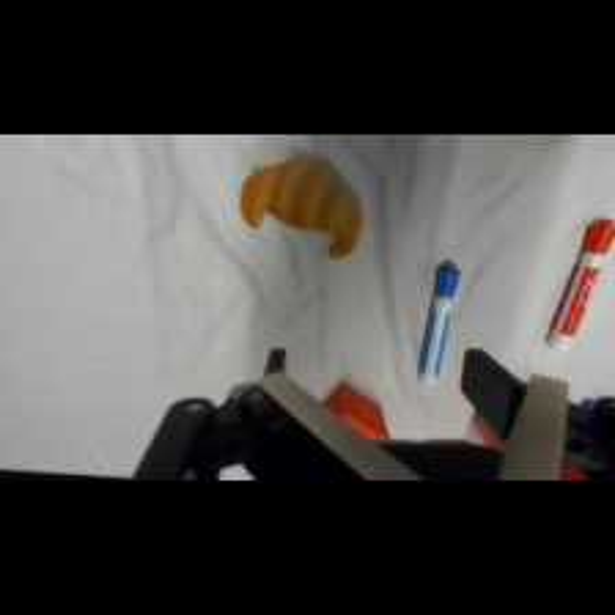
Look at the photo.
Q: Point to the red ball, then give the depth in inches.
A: This image doesn't seem to have a red ball in it.
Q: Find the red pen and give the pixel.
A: (x=580, y=284)
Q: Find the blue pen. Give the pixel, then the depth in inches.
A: (x=437, y=319), 12.9 inches
